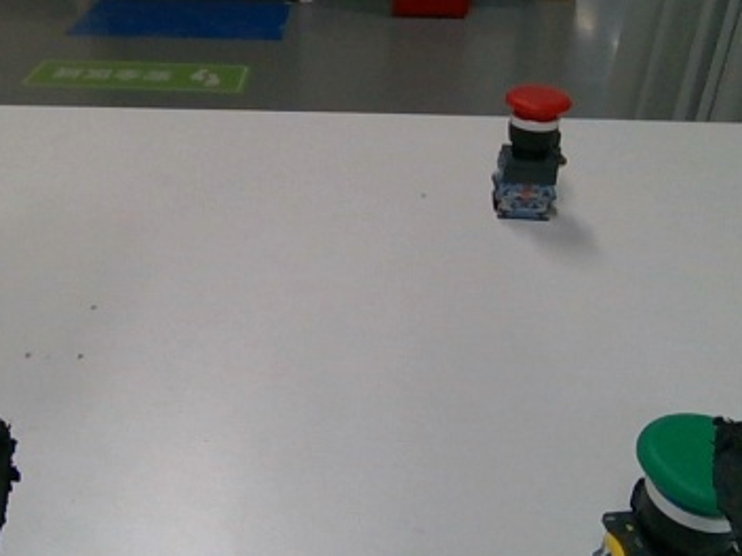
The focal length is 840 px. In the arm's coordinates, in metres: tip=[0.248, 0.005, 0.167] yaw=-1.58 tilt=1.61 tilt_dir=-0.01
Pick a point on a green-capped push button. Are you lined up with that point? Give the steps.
Green-capped push button: at (679, 542)
Going straight down, the gripper lands: below the image
Gap right in the image ~ 0.101 m
Gap up in the image ~ 0.094 m
Image right, in the arm's axes = (cos(yaw), sin(yaw)) = (cos(-1.58), sin(-1.58)) = (-0.009, -1.000)
Image up, in the arm's axes = (-sin(yaw), cos(yaw)) = (1.000, -0.009)
Move = gap right * image right + gap up * image up = 0.101 * (-0.009, -1.000) + 0.094 * (1.000, -0.009) = (0.093, -0.102) m
Goal = tip + move = (0.248, 0.005) + (0.093, -0.102) = (0.341, -0.097) m
Distance to move = sqrt(0.093**2 + (-0.102)**2) = 0.138 m
Lined up (within 0.02 m)? 0.138 >= 0.02, so no
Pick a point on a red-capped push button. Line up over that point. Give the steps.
Red-capped push button: at (532, 152)
Going straight down, the gripper lands: below the image
Gap right in the image ~ 0.133 m
Gap up in the image ~ 0.386 m
Image right, in the arm's axes = (cos(yaw), sin(yaw)) = (cos(-1.58), sin(-1.58)) = (-0.009, -1.000)
Image up, in the arm's axes = (-sin(yaw), cos(yaw)) = (1.000, -0.009)
Move = gap right * image right + gap up * image up = 0.133 * (-0.009, -1.000) + 0.386 * (1.000, -0.009) = (0.385, -0.136) m
Goal = tip + move = (0.248, 0.005) + (0.385, -0.136) = (0.633, -0.131) m
Distance to move = sqrt(0.385**2 + (-0.136)**2) = 0.408 m
Lined up before the move (within 0.02 m)? 0.408 >= 0.02, so no
